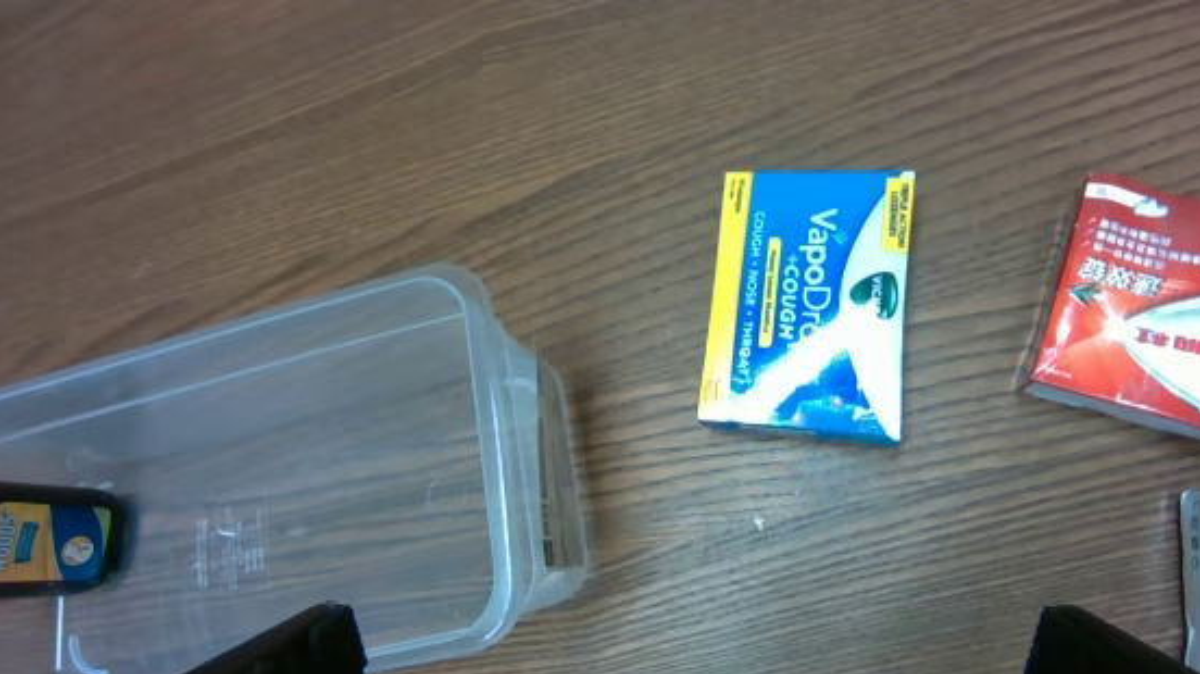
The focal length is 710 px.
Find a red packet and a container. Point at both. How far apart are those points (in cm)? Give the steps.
Red packet: at (1166, 279), depth: about 25.9 cm
Container: at (327, 442), depth: about 35.9 cm
Offset in the image plane: about 36.8 cm
Depth offset = 35.9 - 25.9 = 10.0 cm
Distance = sqrt(offset in the image plane^2 + depth offset^2) = sqrt(36.8^2 + 10.0^2) = 38.1 cm
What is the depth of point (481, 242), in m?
0.364
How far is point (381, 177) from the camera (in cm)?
38.9
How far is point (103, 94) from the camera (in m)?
0.456
